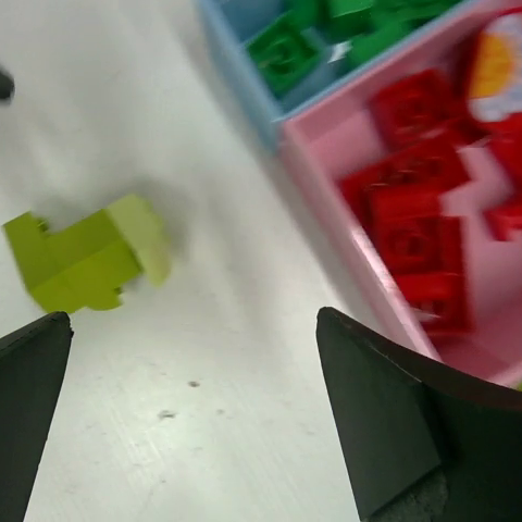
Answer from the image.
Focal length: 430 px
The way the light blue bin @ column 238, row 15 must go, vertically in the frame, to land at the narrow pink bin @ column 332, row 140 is down.
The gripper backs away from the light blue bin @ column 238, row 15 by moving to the left.
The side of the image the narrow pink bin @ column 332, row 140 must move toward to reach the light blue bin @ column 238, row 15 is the left.
